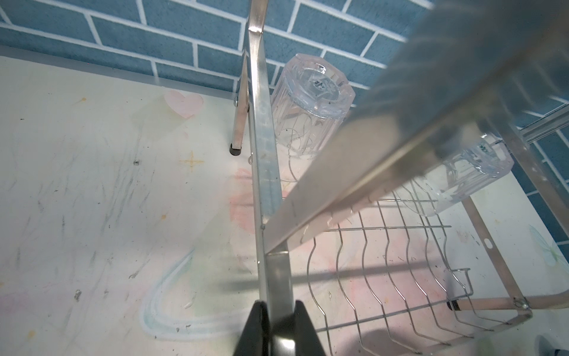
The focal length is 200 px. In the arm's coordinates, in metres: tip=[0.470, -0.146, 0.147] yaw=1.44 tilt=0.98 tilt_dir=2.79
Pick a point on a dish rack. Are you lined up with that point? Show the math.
Dish rack: pixel (261, 154)
Going straight down, the gripper lands at: (274, 310)
Error right in the image ≈ -0.015 m
Error up in the image ≈ 0.063 m
Image right, in the arm's axes = (cos(yaw), sin(yaw)) = (cos(1.44), sin(1.44)) = (0.130, 0.991)
Image up, in the arm's axes = (-sin(yaw), cos(yaw)) = (-0.991, 0.130)
Move = error right × image right + error up × image up = -0.015 × (0.130, 0.991) + 0.063 × (-0.991, 0.130) = (-0.064, -0.007) m
Goal = tip + move = (0.470, -0.146) + (-0.064, -0.007) = (0.406, -0.153) m
Distance to move = √((-0.064)² + (-0.007)²) = 0.064 m
Lined up (within 0.02 m)? 0.064 ≥ 0.02, so no
